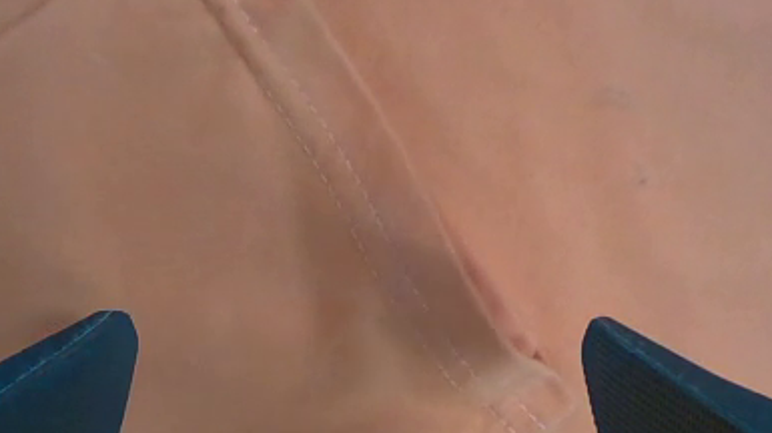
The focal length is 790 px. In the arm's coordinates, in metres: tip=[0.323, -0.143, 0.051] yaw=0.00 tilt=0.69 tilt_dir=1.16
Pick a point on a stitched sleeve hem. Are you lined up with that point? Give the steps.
Stitched sleeve hem: at (396, 281)
Where the gripper would land if lowered vertically: (304, 278)
Error right in the image ≈ 0.023 m
Error up in the image ≈ -0.002 m
Image right, in the arm's axes = (cos(yaw), sin(yaw)) = (cos(0.00), sin(0.00)) = (1.000, 0.000)
Image up, in the arm's axes = (-sin(yaw), cos(yaw)) = (0.000, 1.000)
Move = error right × image right + error up × image up = 0.023 × (1.000, 0.000) + (-0.002) × (0.000, 1.000) = (0.023, -0.002) m
Target = tip + move = (0.323, -0.143) + (0.023, -0.002) = (0.346, -0.145) m
Distance to move = √(0.023² + (-0.002)²) = 0.023 m
Lined up (within 0.02 m)? 0.023 ≥ 0.02, so no
